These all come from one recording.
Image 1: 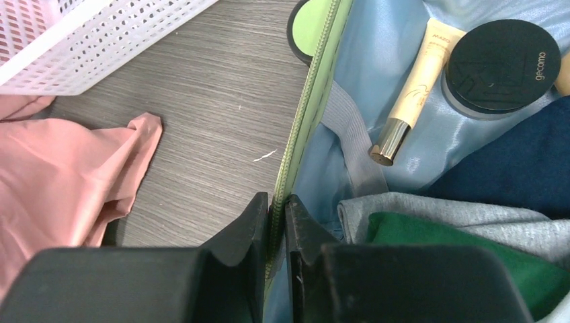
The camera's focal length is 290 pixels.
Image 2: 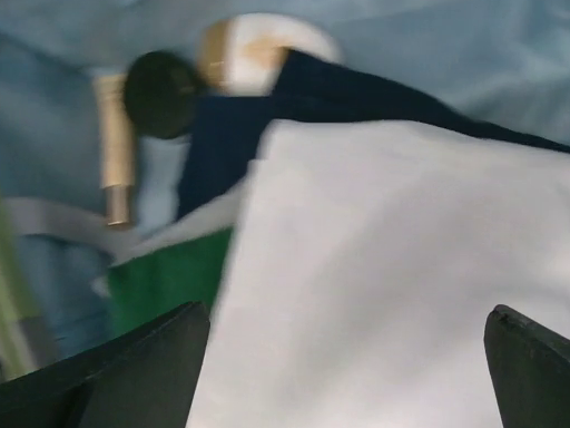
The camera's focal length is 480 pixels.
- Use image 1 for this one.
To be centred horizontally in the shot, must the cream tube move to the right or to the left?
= left
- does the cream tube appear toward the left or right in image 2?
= left
